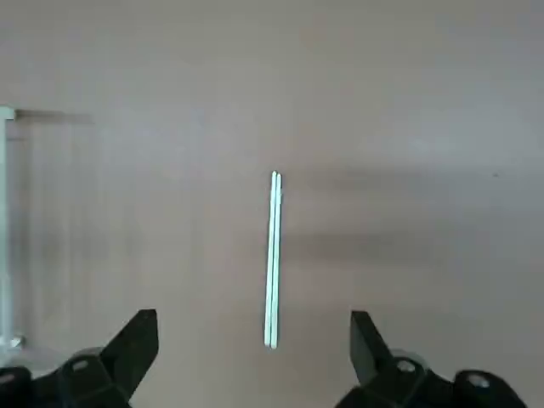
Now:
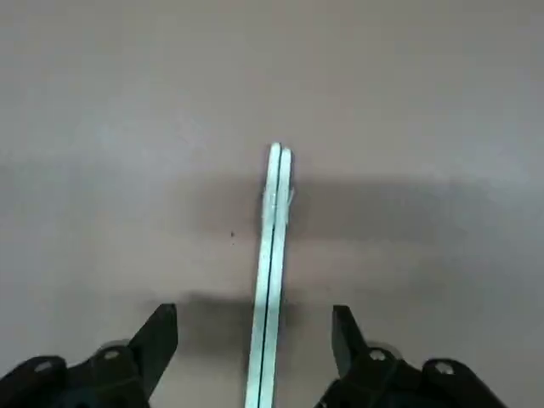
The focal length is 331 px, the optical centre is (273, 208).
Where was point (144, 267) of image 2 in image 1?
[223, 224]
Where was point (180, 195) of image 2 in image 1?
[236, 194]
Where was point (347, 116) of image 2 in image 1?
[303, 158]
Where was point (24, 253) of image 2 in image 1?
[175, 221]
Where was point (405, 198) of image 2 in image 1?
[330, 191]
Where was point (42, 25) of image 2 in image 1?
[179, 129]
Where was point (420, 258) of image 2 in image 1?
[338, 216]
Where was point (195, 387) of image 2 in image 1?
[246, 273]
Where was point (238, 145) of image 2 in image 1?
[259, 173]
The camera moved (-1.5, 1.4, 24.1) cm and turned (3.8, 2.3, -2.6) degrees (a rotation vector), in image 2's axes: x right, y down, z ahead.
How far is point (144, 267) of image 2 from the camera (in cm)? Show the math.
In image 1: (223, 224)
Lens distortion: small
With the camera's turn undone = (223, 224) rotated by (-3.8, -2.3, 2.6) degrees = (208, 244)
Disparity in x = 208 - 144 = 64 px
Pixels from centre = 208 - 273 = -65 px
Depth = (focal length × move right - pixels from centre × move ahead) / disparity = (331 × (-1.5) - (-65) × 24.1) / 64 = (-496.5 - (-1566.5)) / 64 = 1070 / 64 = 16.7 cm
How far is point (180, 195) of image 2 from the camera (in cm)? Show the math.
In image 1: (236, 194)
Lens distortion: small
With the camera's turn undone = (236, 194) rotated by (-3.8, -2.3, 2.6) degrees = (223, 214)
Disparity in x = 223 - 180 = 43 px
Pixels from centre = 223 - 273 = -50 px
Depth = (focal length × move right - pixels from centre × move ahead) / disparity = (331 × (-1.5) - (-50) × 24.1) / 43 = (-496.5 - (-1205)) / 43 = 708.5 / 43 = 16.5 cm
